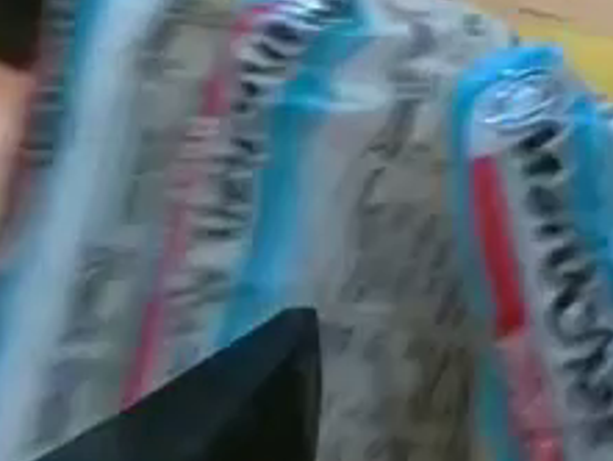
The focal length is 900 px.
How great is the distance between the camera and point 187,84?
0.129m

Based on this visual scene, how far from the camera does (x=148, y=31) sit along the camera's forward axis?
12.9 cm

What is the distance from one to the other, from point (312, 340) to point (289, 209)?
0.096ft

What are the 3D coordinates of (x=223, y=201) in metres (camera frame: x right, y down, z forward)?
(-0.011, -0.004, 0.128)

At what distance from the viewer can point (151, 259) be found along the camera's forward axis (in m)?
0.129

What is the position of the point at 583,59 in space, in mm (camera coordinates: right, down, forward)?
(66, -41, 207)

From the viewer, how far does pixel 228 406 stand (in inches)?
3.14

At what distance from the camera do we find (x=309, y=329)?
0.102 m

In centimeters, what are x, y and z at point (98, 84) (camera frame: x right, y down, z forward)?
(-2.8, -2.0, 12.9)

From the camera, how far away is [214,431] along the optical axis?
0.075m

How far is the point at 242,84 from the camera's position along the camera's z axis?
12.6 cm

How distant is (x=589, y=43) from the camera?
207 mm

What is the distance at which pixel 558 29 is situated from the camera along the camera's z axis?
212 mm
